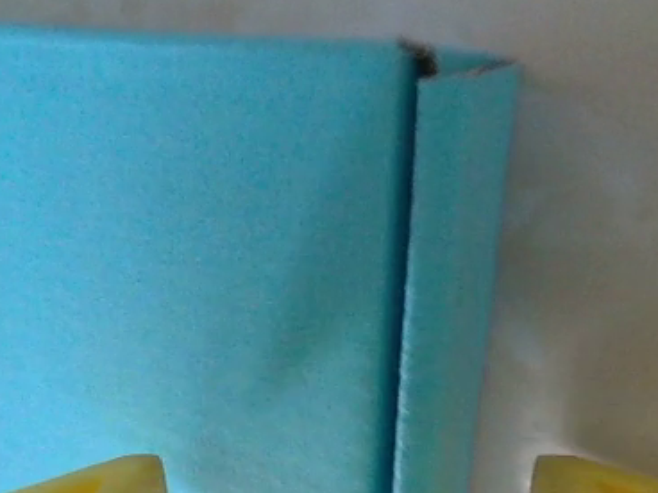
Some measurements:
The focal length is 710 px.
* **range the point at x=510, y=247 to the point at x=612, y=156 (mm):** 19
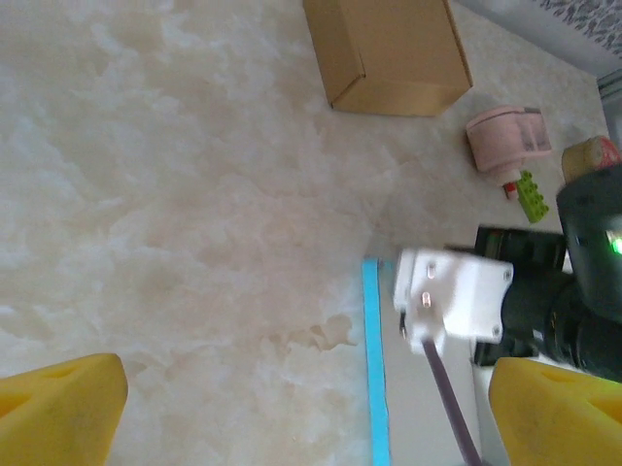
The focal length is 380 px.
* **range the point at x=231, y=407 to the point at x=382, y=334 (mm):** 142
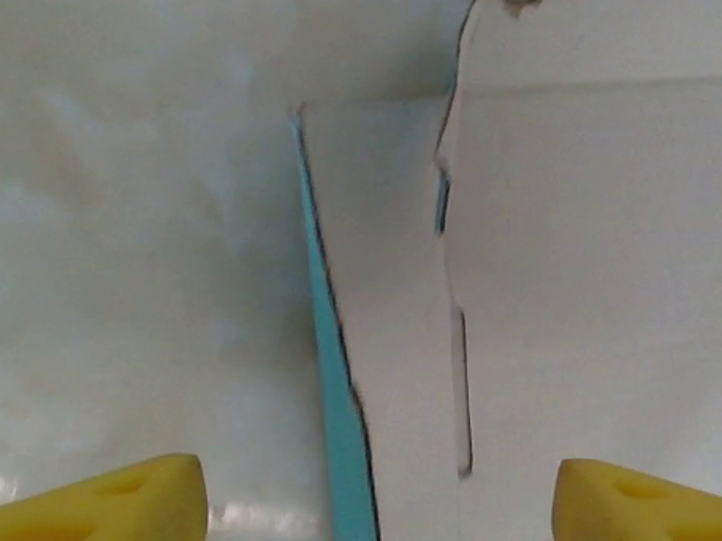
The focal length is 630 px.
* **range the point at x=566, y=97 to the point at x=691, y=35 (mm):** 34
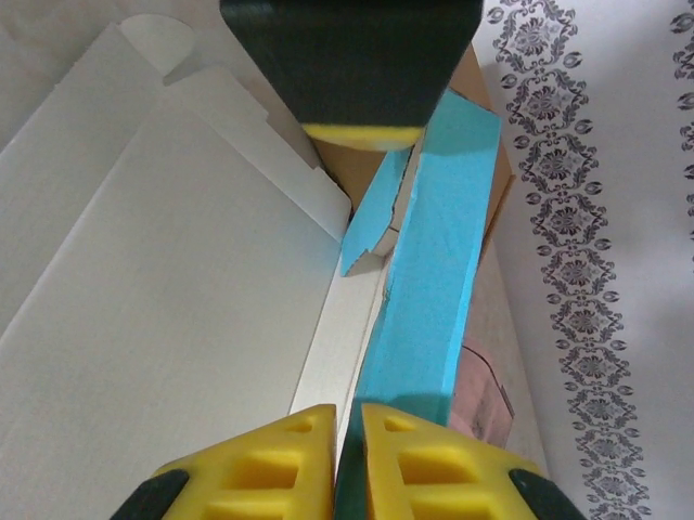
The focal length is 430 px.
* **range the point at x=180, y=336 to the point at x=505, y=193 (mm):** 273
